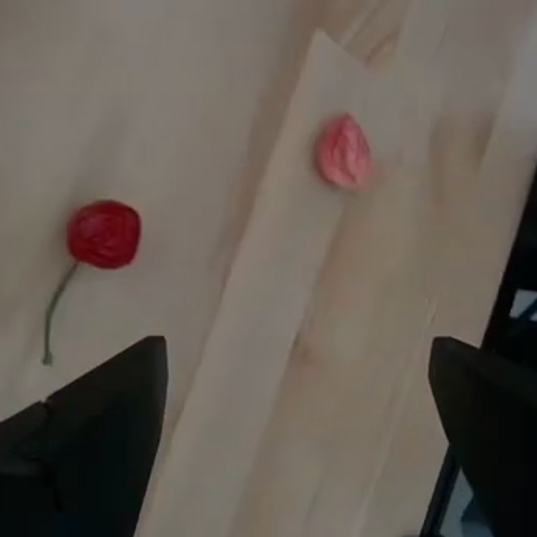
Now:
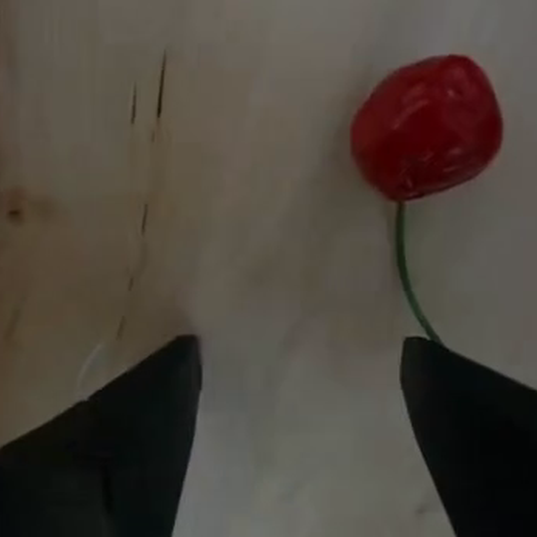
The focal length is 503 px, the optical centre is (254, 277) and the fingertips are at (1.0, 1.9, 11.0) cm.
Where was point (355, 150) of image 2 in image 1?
[66, 239]
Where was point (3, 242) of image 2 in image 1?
out of view
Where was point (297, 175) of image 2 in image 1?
[32, 249]
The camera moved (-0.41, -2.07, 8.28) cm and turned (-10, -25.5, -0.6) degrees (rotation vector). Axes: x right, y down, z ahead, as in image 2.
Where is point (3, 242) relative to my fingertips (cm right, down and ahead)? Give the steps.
Same point in image 1: out of view, so can't triangulate
Estimated depth ≈ 9.5 cm
Right of the camera = (x - centre x) × depth / focal length = (3 - 254) × 9.5 / 503 = -4.7 cm
Down from the camera = (y - centre y) × depth / focal length = (242 - 277) × 9.5 / 503 = -0.7 cm
From the fingertips = (right, down, depth) - fingertips = (-4.7, -0.7, 9.5) - (1.0, 1.9, 11.0) = (-5.7, -2.6, -1.5) cm
Is that point where the fingertips would close? no
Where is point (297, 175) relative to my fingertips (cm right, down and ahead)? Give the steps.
Same point in image 1: (32, 249)
Lens distortion: small, but the shift is too small to rely on once the turn is undone
Estimated depth ≈ 9.8 cm
Right of the camera = (x - centre x) × depth / focal length = (297 - 254) × 9.8 / 503 = 0.8 cm
Down from the camera = (y - centre y) × depth / focal length = (175 - 277) × 9.8 / 503 = -2.0 cm
From the fingertips = (right, down, depth) - fingertips = (0.8, -2.0, 9.8) - (1.0, 1.9, 11.0) = (-0.2, -3.9, -1.2) cm
Is that point where the fingertips would close? no
